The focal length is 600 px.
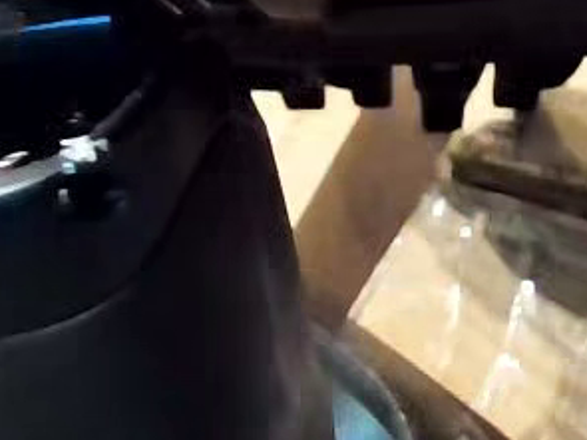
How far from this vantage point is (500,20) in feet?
0.22

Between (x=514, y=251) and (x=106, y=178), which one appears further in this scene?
(x=514, y=251)

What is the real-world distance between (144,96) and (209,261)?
1.8cm

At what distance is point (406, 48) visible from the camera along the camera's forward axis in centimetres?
7.4

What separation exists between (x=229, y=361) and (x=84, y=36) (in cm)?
3.6

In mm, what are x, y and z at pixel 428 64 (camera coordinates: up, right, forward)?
(21, 19, 79)

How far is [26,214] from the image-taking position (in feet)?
0.17

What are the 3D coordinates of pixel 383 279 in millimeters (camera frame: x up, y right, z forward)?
(-20, 31, 210)

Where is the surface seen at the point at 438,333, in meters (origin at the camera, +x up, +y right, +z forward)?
(-0.034, 0.044, 0.181)

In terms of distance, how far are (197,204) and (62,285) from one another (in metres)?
0.01

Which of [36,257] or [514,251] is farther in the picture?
[514,251]

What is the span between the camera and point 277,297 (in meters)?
0.07

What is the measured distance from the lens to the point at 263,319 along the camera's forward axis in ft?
0.23

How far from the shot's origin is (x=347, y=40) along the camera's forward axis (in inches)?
2.89

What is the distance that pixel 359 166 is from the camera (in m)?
0.26

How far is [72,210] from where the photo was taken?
0.172 ft

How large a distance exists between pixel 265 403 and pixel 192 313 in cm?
1.7

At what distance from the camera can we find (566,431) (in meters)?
0.14

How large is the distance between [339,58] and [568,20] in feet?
0.09

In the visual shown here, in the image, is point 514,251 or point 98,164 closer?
point 98,164

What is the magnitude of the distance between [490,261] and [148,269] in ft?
0.46
